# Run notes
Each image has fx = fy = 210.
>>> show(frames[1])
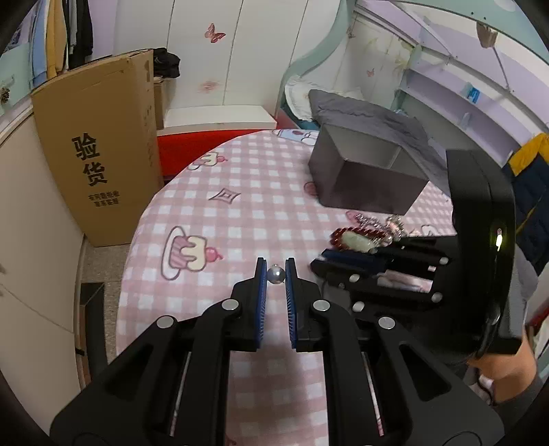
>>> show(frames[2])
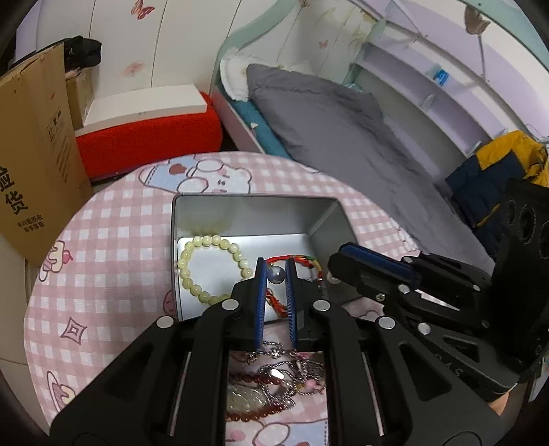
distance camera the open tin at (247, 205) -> Roughly 167 mm.
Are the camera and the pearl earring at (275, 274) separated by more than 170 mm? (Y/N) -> N.
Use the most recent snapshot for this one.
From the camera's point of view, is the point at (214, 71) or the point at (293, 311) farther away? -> The point at (214, 71).
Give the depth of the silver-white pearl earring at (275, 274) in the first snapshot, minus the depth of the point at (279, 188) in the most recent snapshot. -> -148 mm.
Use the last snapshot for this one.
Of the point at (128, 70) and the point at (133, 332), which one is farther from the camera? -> The point at (128, 70).
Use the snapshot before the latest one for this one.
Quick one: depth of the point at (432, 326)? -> Roughly 74 mm.
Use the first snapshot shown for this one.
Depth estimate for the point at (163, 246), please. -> Roughly 165 mm.
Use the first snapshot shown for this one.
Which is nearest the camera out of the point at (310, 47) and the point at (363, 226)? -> The point at (363, 226).
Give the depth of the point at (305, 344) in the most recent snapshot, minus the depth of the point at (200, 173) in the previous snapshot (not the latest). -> -174 mm.
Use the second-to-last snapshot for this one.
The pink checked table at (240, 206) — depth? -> Roughly 217 mm.
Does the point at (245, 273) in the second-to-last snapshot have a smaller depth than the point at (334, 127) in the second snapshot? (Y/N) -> Y.
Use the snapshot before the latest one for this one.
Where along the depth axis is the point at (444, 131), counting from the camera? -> Roughly 1225 mm.
